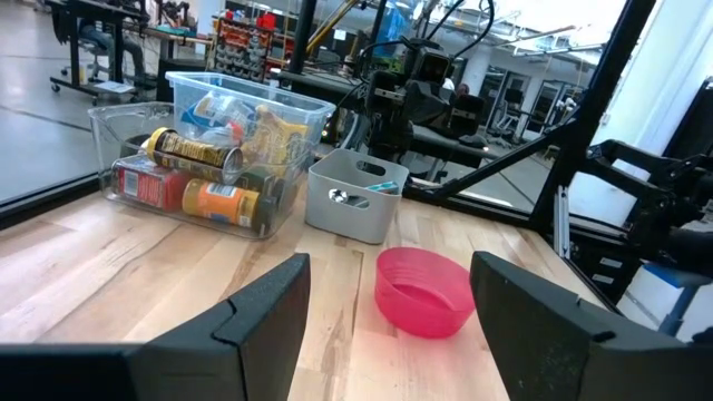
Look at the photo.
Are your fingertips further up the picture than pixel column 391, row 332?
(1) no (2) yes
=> 2
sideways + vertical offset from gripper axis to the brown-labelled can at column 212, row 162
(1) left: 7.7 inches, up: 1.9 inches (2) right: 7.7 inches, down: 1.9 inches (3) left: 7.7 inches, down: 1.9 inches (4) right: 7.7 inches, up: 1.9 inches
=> 3
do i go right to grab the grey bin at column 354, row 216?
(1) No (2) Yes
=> 1
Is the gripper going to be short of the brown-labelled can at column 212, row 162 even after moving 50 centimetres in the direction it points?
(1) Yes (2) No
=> 2
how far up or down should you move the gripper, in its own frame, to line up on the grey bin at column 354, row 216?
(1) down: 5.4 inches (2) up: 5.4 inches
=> 1
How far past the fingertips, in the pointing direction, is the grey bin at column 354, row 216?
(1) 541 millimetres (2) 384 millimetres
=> 2
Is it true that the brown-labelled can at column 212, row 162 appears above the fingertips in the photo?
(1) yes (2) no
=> 1
